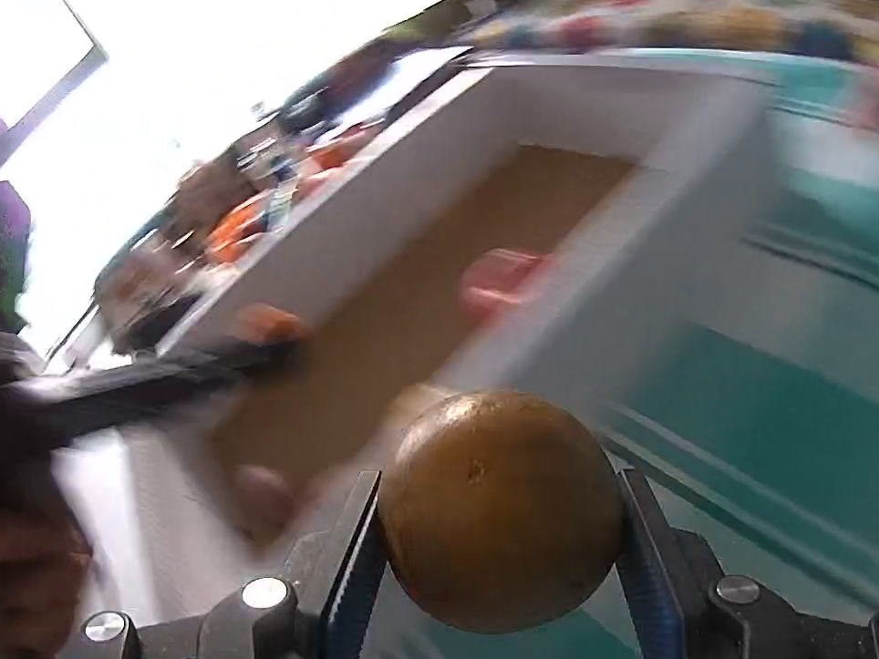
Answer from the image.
Teleop here, how wide is the larger brownish-yellow round fruit so I can set the jaws (cm)? Return JSON.

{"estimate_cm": 4.4}

Need depth of the larger brownish-yellow round fruit from the camera. In cm, please. Return JSON.

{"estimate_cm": 9.4}

